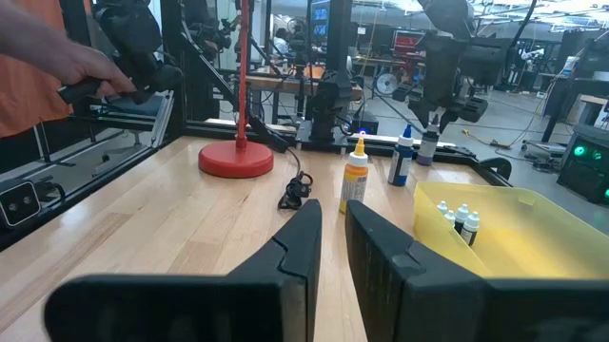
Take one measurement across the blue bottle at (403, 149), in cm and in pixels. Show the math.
Real size ≈ 12.7 cm
Edge pixels: (396, 186), (409, 124)
Size in pixels = √((409 − 396)² + (186 − 124)²) = 63 px
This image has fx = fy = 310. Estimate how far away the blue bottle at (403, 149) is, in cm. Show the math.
Depth = focal length × real size / size in pixels = 310 × 12.7 / 63 = 62.5 cm
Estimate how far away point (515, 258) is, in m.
0.414
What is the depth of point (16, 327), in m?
0.260
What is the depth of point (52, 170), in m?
0.516
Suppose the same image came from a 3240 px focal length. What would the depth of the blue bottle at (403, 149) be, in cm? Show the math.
Depth = focal length × real size / size in pixels = 3240 × 12.7 / 63 = 653.1 cm
